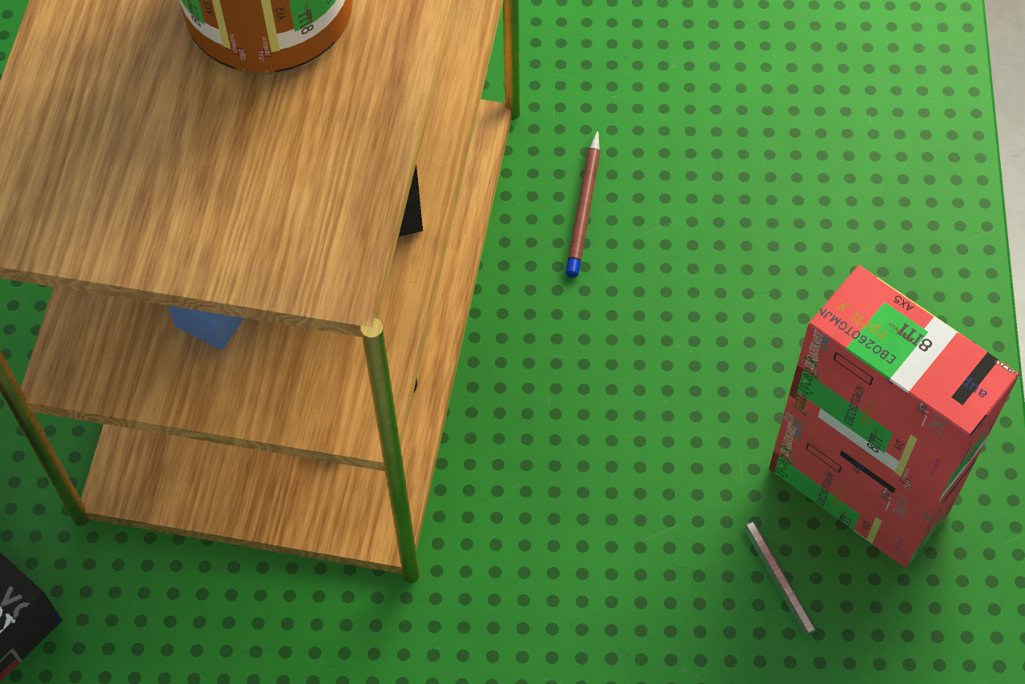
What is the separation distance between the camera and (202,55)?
0.865m

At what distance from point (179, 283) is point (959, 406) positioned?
360mm

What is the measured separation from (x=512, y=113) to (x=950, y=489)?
0.361m

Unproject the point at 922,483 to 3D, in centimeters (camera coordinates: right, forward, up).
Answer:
(20.1, 97.8, -6.9)

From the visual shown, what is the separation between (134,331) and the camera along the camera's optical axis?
0.964 metres

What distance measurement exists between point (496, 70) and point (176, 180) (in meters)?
0.409

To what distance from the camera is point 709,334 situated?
1131mm

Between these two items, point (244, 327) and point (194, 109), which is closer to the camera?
point (194, 109)

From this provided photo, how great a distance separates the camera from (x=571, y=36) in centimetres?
122.3

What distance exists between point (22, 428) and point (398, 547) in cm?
19.9

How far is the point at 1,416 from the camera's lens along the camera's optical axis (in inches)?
43.77

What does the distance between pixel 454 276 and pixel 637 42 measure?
0.660 ft

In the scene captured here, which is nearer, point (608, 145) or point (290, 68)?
point (290, 68)

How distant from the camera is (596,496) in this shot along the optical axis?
3.566 feet

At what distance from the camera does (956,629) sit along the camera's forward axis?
105.1 centimetres

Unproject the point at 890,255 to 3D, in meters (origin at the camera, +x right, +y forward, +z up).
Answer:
(0.219, 1.152, 0.050)

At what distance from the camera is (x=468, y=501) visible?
3.564 feet

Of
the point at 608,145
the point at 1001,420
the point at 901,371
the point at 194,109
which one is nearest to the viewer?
the point at 194,109

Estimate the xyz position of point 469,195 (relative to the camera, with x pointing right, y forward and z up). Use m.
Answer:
(-0.025, 1.161, 0.085)

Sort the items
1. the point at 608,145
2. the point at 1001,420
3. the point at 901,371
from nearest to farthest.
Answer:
the point at 901,371 → the point at 1001,420 → the point at 608,145

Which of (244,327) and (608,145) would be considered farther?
(608,145)

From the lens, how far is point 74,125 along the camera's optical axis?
850 millimetres

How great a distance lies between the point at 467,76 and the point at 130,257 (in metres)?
0.268
